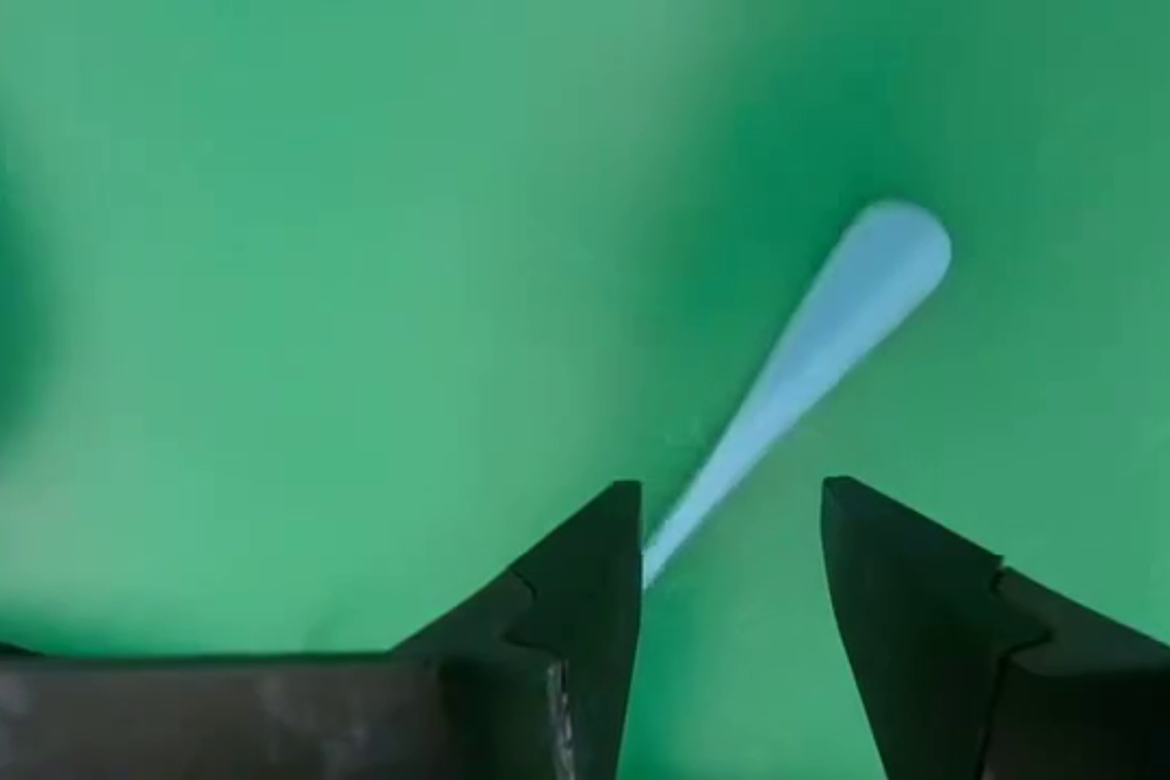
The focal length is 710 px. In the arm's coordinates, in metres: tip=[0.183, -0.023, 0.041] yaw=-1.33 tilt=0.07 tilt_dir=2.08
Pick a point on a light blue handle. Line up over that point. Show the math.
Light blue handle: pixel (807, 369)
Going straight down, the gripper lands at: (732, 404)
Error right in the picture ≈ 0.015 m
Error up in the picture ≈ 0.009 m
Picture right, in the arm's axes = (cos(yaw), sin(yaw)) = (cos(-1.33), sin(-1.33)) = (0.238, -0.971)
Picture up, in the arm's axes = (-sin(yaw), cos(yaw)) = (0.971, 0.238)
Move = error right · picture right + error up · picture up = 0.015 · (0.238, -0.971) + 0.009 · (0.971, 0.238) = (0.012, -0.012) m
Target = tip + move = (0.183, -0.023) + (0.012, -0.012) = (0.195, -0.035) m
Distance to move = √(0.012² + (-0.012)²) = 0.017 m
Lined up to begin with (within 0.02 m)? 0.017 < 0.02, so yes
